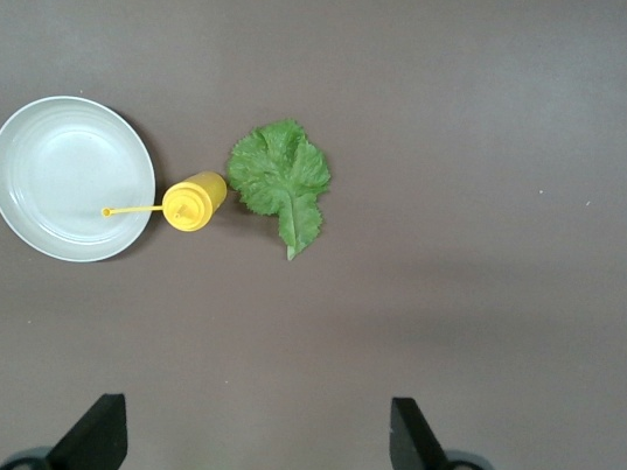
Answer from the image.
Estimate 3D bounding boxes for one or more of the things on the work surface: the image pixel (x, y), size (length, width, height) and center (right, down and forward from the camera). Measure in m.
- yellow sauce bottle: [189, 204]; [0.047, 0.044, 0.155]; [-0.120, -0.044, 0.489] m
- green leaf: [274, 169]; [0.149, 0.110, 0.021]; [-0.032, -0.064, 0.559] m

